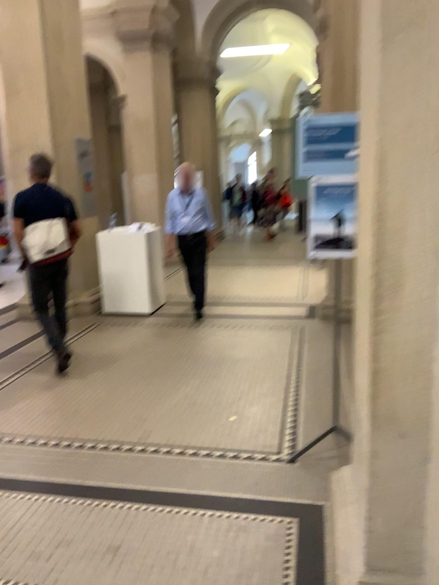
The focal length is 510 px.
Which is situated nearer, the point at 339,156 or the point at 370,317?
the point at 370,317

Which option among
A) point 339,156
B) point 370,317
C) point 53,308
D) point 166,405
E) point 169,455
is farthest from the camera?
point 53,308

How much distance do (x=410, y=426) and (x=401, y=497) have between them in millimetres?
236

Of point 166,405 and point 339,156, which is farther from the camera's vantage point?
point 166,405

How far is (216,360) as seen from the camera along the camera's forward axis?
14.4 feet

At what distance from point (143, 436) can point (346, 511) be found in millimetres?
1529

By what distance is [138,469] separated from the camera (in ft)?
8.87

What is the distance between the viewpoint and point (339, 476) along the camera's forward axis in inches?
84.0

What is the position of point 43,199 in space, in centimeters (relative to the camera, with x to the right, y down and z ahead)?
(-143, -76, 410)

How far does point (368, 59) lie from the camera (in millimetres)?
1381

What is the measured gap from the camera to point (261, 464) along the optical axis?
271 cm

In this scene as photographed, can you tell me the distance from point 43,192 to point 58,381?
1.53 m

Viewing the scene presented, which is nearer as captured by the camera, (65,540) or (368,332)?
(368,332)

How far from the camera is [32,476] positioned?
269cm

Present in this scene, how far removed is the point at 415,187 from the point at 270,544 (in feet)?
5.17

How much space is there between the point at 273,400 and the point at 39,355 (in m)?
2.26

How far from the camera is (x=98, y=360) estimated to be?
14.6 feet

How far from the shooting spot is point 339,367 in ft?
13.2

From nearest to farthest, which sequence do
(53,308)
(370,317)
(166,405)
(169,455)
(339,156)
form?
(370,317)
(339,156)
(169,455)
(166,405)
(53,308)

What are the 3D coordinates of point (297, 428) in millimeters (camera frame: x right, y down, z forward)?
(473, 832, 3088)

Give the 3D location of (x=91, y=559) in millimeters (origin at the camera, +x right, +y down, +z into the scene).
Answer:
(-525, 1091, 2074)

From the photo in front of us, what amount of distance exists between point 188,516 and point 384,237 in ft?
5.26

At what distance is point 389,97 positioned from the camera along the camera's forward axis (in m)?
1.32
